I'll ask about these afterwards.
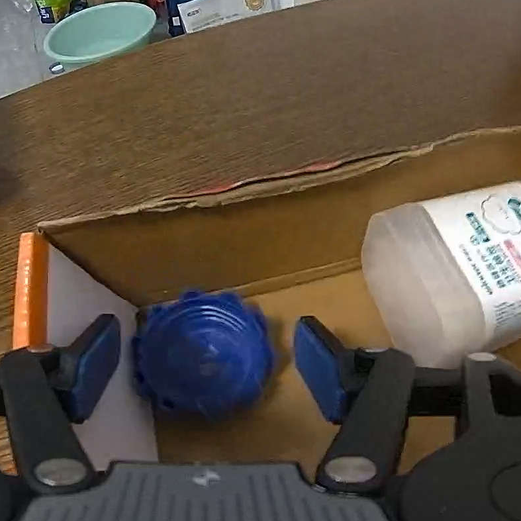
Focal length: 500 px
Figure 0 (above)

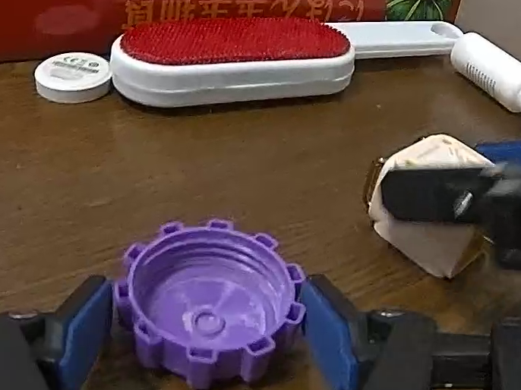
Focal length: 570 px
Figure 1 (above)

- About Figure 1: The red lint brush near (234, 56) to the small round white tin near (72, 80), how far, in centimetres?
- 8.0 centimetres
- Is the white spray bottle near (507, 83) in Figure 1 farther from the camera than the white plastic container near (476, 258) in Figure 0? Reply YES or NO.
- YES
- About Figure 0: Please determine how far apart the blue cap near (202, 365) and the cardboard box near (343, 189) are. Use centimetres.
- 8.4 centimetres
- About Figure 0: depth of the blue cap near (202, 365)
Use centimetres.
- 17.6 centimetres
